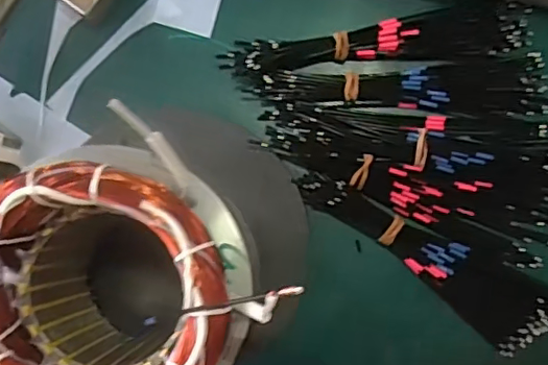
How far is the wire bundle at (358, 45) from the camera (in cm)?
41.8
